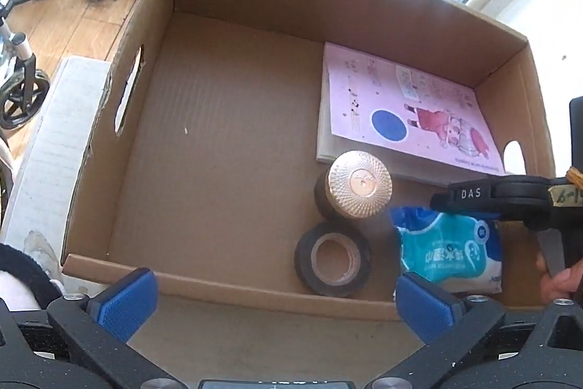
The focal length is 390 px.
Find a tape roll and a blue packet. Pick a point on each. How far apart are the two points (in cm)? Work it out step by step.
Tape roll: at (334, 273), depth ≈ 32.1 cm
Blue packet: at (453, 250), depth ≈ 30.2 cm
Gap across the image ≈ 10.1 cm
Depth gap = 32.1 - 30.2 = 1.9 cm
Total distance = sqrt(gap across the image^2 + depth gap^2) = sqrt(10.1^2 + 1.9^2) = 10.3 cm
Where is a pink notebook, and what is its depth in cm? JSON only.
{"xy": [399, 108], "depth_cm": 35.1}
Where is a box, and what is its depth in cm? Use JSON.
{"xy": [201, 167], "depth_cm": 32.5}
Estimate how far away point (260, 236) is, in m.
0.327
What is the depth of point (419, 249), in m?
0.308
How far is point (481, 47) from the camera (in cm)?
34.2
